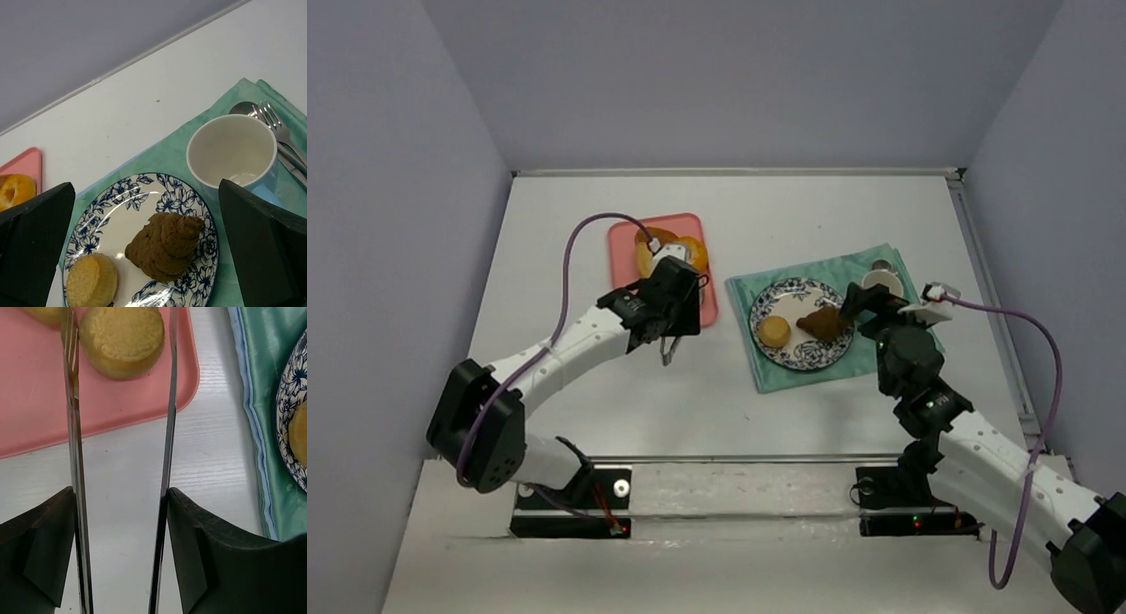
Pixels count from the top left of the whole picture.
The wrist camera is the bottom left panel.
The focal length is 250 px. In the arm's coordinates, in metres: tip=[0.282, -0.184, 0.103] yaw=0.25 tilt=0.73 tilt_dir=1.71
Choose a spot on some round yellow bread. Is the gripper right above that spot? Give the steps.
Round yellow bread: pixel (121, 338)
Going straight down, the gripper lands at: (116, 465)
Gap right in the image: about 0.003 m
Gap up in the image: about 0.099 m
Image right, in the arm's axes = (cos(yaw), sin(yaw)) = (cos(0.25), sin(0.25)) = (0.969, 0.247)
Image up, in the arm's axes = (-sin(yaw), cos(yaw)) = (-0.247, 0.969)
Move = gap right * image right + gap up * image up = 0.003 * (0.969, 0.247) + 0.099 * (-0.247, 0.969) = (-0.022, 0.097) m
Target = tip + move = (0.282, -0.184) + (-0.022, 0.097) = (0.260, -0.087) m
Length of the move = sqrt((-0.022)^2 + 0.097^2) = 0.099 m
Lined up (within 0.02 m)? 0.099 >= 0.02, so no
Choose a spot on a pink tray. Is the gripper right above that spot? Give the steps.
Pink tray: pixel (2, 389)
Going straight down, the gripper lands at: (116, 465)
Gap right in the image: about -0.097 m
Gap up in the image: about 0.068 m
Image right, in the arm's axes = (cos(yaw), sin(yaw)) = (cos(0.25), sin(0.25)) = (0.969, 0.247)
Image up, in the arm's axes = (-sin(yaw), cos(yaw)) = (-0.247, 0.969)
Move = gap right * image right + gap up * image up = -0.097 * (0.969, 0.247) + 0.068 * (-0.247, 0.969) = (-0.111, 0.042) m
Target = tip + move = (0.282, -0.184) + (-0.111, 0.042) = (0.171, -0.142) m
Length of the move = sqrt((-0.111)^2 + 0.042^2) = 0.119 m
Lined up (within 0.02 m)? 0.119 >= 0.02, so no
